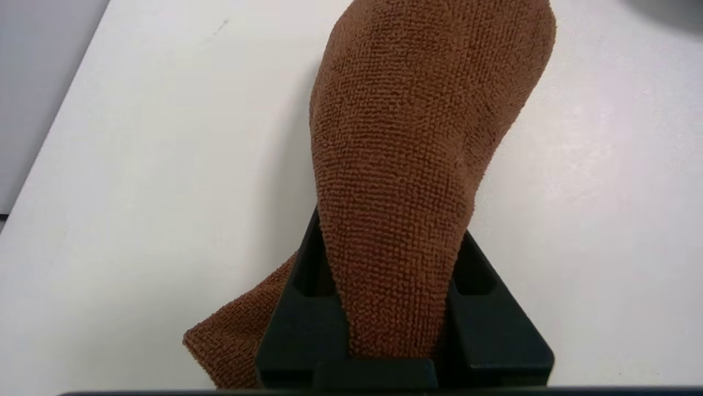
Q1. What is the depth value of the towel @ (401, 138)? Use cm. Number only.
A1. 7.8

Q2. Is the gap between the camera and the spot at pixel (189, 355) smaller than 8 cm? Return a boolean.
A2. false

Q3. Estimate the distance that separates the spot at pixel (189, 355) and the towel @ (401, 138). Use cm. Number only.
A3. 13.2

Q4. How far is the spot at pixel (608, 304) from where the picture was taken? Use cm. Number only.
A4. 13.9

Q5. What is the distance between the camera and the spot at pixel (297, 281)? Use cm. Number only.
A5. 8.4

